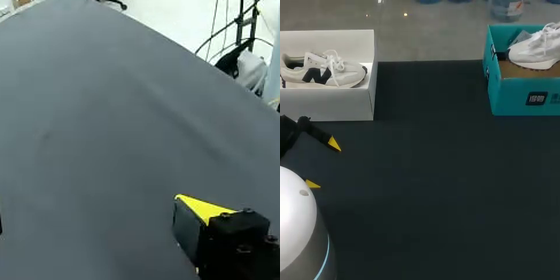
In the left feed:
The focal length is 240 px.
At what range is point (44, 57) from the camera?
58.5 centimetres

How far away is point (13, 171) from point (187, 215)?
1.192 feet

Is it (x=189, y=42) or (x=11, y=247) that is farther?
(x=189, y=42)

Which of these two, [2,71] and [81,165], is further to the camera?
[2,71]

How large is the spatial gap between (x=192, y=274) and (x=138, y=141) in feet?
0.722

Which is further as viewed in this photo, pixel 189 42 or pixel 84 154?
pixel 189 42

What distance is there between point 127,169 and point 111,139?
6.5 centimetres

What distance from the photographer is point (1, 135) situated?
1.417 feet

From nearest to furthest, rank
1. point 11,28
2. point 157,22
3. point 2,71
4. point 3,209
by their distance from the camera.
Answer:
point 3,209 < point 2,71 < point 11,28 < point 157,22

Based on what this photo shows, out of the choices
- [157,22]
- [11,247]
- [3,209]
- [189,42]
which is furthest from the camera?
[157,22]

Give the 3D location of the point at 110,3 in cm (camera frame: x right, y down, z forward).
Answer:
(-28.3, -155.3, 246.2)

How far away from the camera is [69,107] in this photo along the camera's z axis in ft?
1.499

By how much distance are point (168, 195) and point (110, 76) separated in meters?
0.287

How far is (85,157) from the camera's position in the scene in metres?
0.384

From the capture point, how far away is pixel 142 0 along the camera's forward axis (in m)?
2.450

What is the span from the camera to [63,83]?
1.663ft

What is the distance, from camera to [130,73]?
49.6cm

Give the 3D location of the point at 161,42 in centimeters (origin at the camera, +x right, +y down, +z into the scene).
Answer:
(5.8, -23.2, 55.1)

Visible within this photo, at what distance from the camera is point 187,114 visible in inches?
16.21

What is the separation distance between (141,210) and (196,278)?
0.398 ft

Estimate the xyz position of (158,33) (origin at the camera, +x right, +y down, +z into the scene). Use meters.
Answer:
(0.056, -0.265, 0.575)

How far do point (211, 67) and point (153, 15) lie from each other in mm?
2027

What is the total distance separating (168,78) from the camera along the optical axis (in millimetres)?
470
